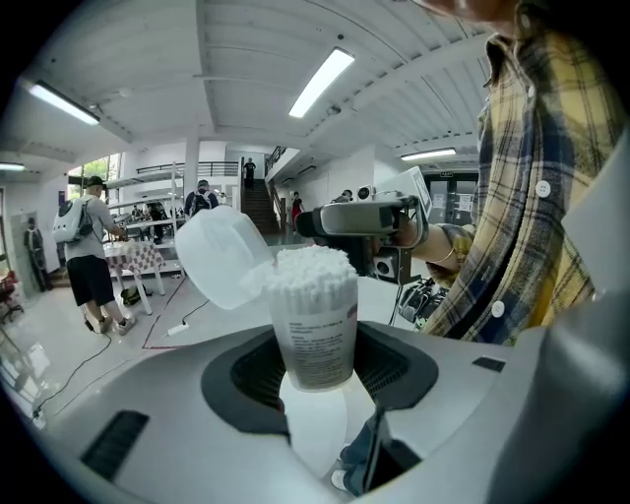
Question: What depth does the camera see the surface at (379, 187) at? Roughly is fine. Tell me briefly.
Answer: It's roughly 0.2 m from the lens.

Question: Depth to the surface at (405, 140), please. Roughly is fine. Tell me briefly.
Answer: Somewhere near 2.5 m.

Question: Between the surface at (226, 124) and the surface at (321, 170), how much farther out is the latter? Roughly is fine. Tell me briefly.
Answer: Something like 2.5 m.

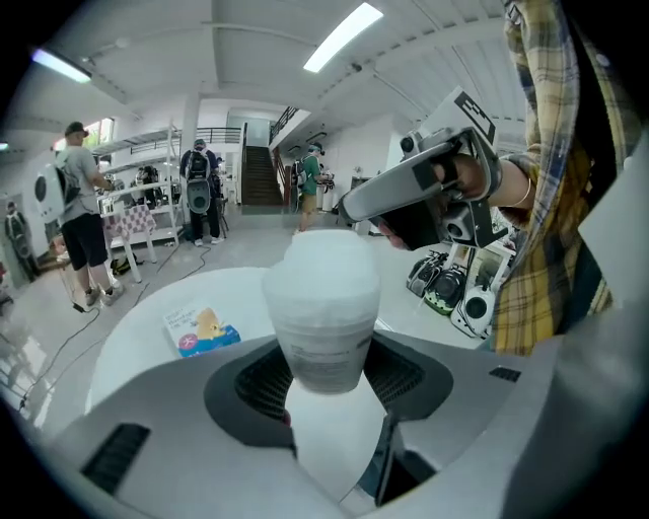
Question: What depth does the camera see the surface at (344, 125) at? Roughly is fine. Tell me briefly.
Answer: It's roughly 3.4 m from the lens.

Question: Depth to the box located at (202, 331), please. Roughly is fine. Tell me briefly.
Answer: Somewhere near 0.2 m.

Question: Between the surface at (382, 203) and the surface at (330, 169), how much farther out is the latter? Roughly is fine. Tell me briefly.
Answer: Something like 4.1 m.

